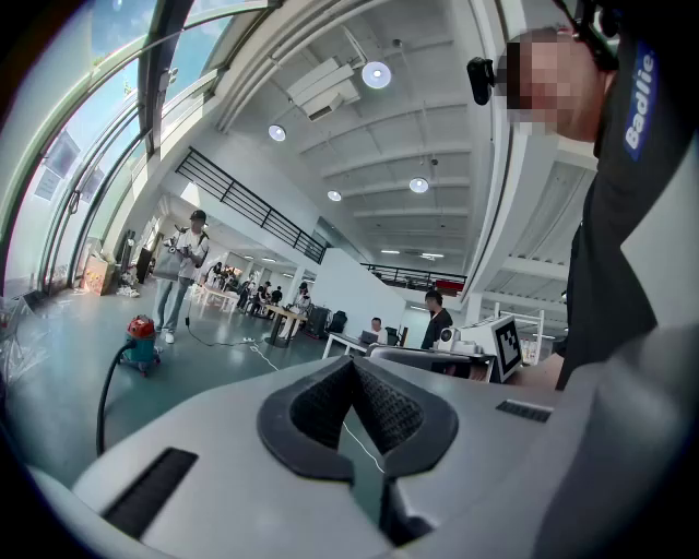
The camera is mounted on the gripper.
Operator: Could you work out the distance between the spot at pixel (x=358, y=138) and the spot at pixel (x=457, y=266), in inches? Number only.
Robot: 346.5
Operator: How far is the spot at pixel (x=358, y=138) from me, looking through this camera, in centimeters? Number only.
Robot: 434.0
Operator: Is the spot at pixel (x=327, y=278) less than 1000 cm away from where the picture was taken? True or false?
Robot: true
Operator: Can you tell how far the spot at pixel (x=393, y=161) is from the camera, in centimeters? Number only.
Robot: 487.3
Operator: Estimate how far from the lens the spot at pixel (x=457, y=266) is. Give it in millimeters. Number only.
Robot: 9139
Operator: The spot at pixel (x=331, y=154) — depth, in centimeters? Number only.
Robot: 521.0
